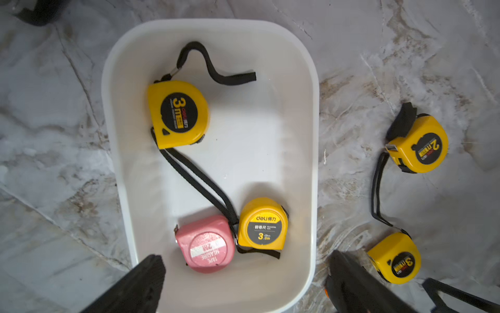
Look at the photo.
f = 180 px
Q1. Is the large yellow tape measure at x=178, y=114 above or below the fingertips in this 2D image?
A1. above

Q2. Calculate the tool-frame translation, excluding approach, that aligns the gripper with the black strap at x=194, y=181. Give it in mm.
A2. 61mm to the left, then 22mm down

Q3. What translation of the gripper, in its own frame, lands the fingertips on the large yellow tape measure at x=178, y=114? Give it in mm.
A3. 66mm to the left, then 52mm up, then 106mm forward

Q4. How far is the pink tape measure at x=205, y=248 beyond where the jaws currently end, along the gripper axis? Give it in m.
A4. 0.075m

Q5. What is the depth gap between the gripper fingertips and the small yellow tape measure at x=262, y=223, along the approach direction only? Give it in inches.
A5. 3.3in

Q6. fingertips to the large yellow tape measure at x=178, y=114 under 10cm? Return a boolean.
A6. false

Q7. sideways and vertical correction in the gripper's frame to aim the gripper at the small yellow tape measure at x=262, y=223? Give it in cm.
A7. 1.7cm to the right, then 5.6cm down

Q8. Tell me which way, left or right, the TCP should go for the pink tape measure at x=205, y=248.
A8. left

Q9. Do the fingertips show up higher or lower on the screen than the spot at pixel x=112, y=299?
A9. higher

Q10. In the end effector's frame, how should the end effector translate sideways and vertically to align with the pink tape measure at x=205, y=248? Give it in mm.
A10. 47mm to the left, then 82mm down

